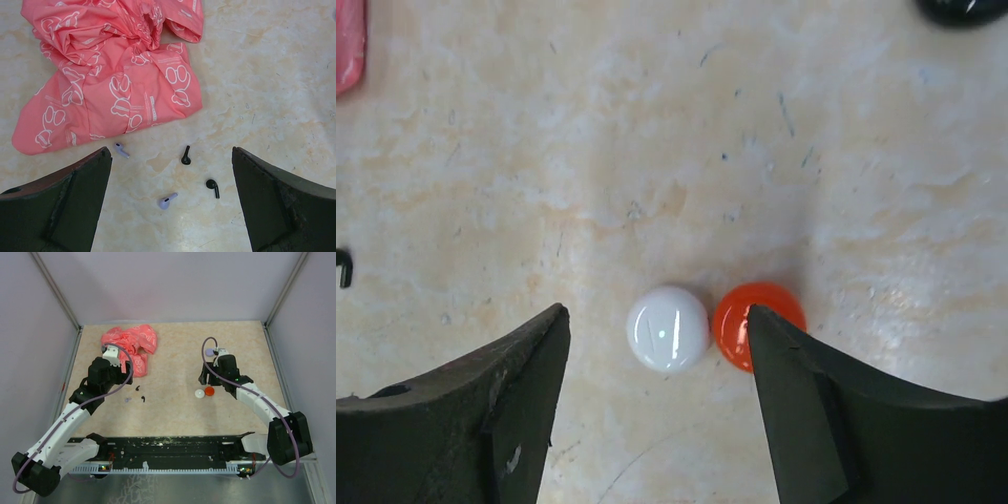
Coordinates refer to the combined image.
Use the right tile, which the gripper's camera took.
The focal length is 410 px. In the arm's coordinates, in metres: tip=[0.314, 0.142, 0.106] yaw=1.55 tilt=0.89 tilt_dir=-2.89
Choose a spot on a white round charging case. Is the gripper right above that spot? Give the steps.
White round charging case: pixel (668, 328)
Spot straight below the gripper: (714, 286)
Offset right in the picture ≈ -0.022 m
Offset up in the picture ≈ -0.022 m
Picture right, in the arm's axes = (cos(yaw), sin(yaw)) = (cos(1.55), sin(1.55)) = (0.021, 1.000)
Picture up, in the arm's axes = (-sin(yaw), cos(yaw)) = (-1.000, 0.021)
Move = offset right × picture right + offset up × picture up = -0.022 × (0.021, 1.000) + (-0.022) × (-1.000, 0.021) = (0.022, -0.022) m
Target = tip + move = (0.314, 0.142) + (0.022, -0.022) = (0.336, 0.120) m
Distance to move = √(0.022² + (-0.022)²) = 0.031 m
Lined up (within 0.02 m)? 0.031 ≥ 0.02, so no
